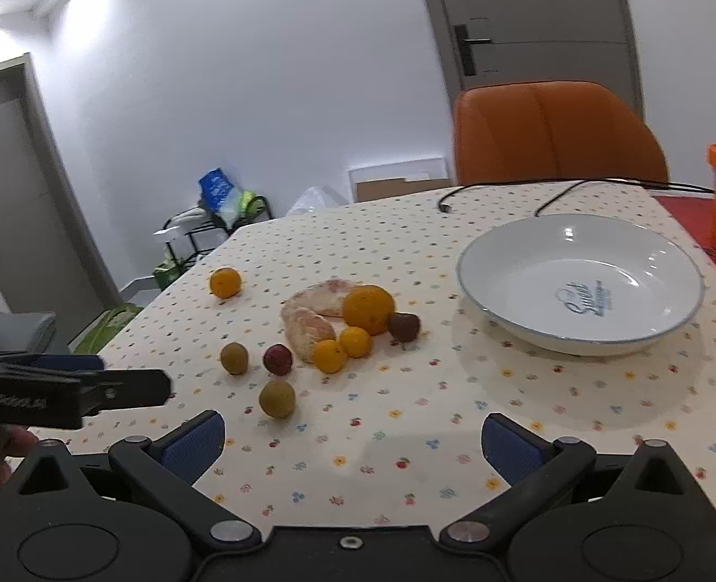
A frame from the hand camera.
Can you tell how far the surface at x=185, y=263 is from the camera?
2300 millimeters.
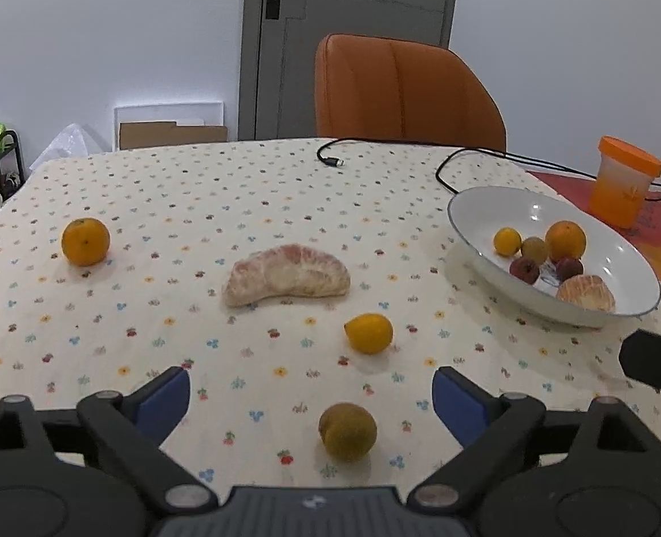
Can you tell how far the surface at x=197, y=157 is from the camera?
497 millimeters.
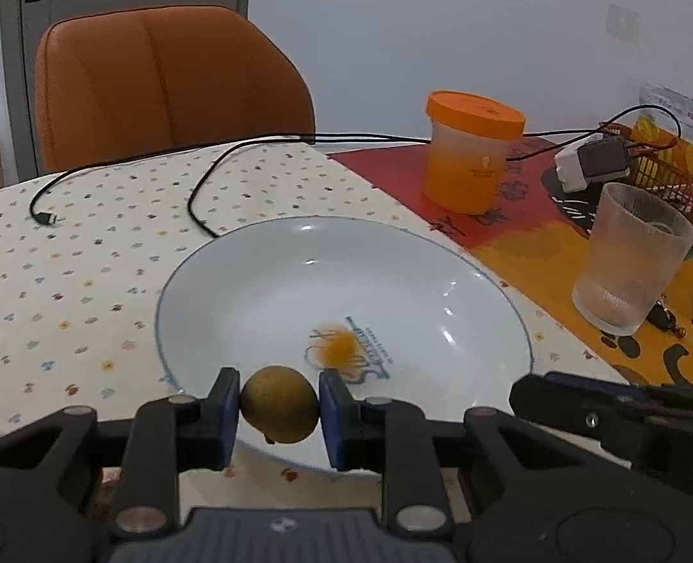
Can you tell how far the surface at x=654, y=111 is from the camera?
599 millimeters.
